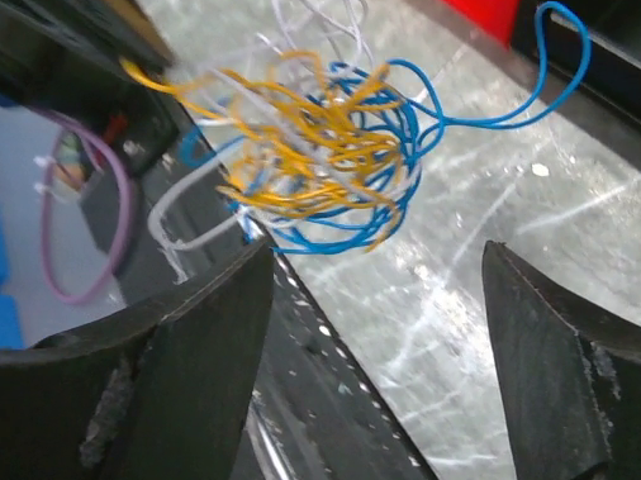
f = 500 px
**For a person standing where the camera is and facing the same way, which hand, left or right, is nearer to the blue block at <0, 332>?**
Left.

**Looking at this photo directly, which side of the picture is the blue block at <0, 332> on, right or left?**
Left.

